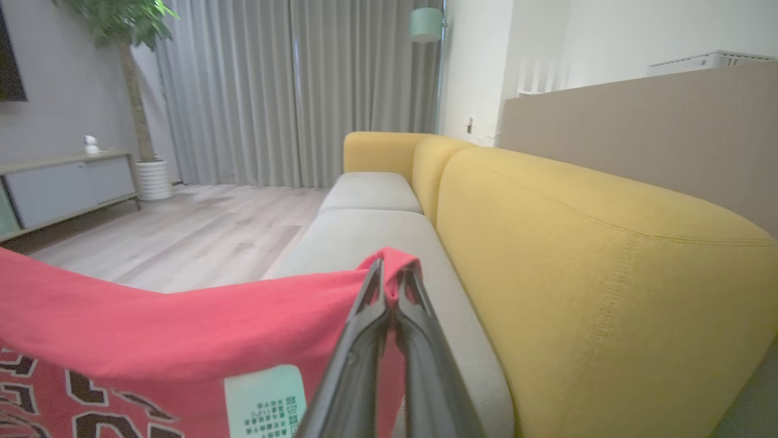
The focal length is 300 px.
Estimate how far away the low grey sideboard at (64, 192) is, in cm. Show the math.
True size ≈ 38.4 cm
Endpoints: (59, 158), (69, 218)
Size in pixels = √((69 − 59)² + (218 − 158)²) = 61 px
Depth = focal length × true size / size in pixels = 300 × 38.4 / 61 = 188.9 cm
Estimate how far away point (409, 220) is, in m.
1.322
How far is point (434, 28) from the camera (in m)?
2.544
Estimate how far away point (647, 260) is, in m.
0.364
